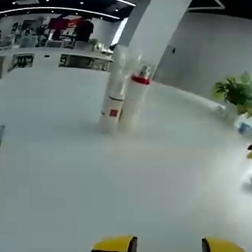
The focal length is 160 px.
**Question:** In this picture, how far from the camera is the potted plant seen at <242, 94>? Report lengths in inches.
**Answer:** 33.0 in

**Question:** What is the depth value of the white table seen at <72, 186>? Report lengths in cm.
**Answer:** 21.4 cm

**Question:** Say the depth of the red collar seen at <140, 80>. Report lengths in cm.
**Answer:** 35.1 cm

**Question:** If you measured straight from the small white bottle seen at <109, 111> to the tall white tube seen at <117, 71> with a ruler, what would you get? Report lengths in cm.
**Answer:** 8.4 cm

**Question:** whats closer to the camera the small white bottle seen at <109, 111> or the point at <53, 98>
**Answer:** The small white bottle seen at <109, 111>

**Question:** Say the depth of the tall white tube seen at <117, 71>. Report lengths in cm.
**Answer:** 32.6 cm

